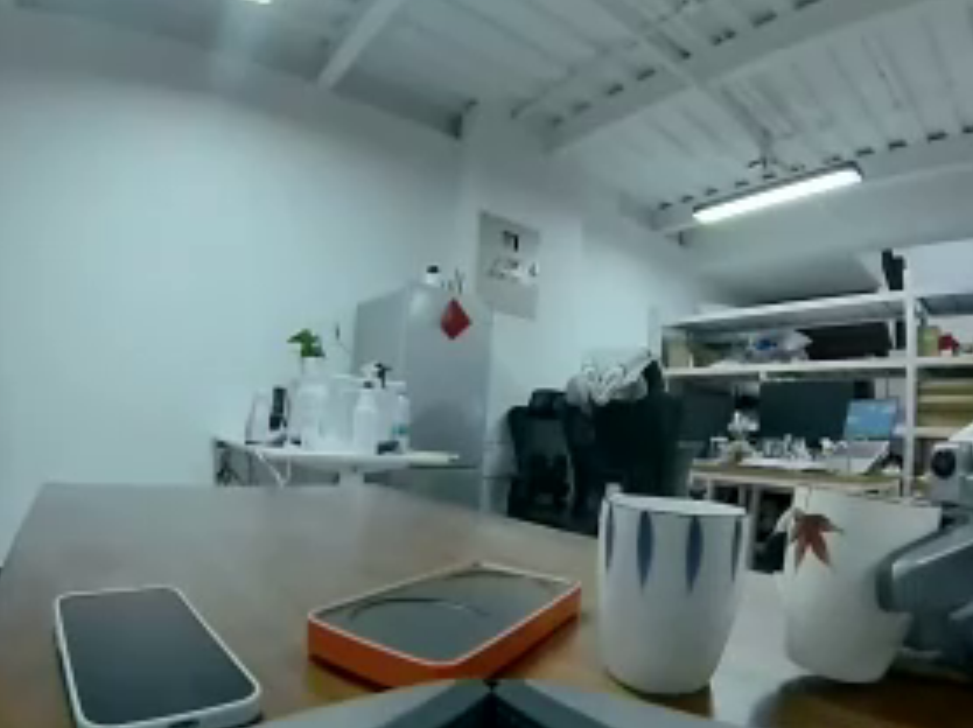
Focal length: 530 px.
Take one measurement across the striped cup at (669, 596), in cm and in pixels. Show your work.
Real size ≈ 7.2 cm
Edge pixels: (596, 586), (735, 606)
Size in pixels = sqrt((735 - 596)^2 + (606 - 586)^2) = 140 px
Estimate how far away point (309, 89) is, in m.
2.623
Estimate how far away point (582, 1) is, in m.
2.151
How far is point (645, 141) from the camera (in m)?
3.346
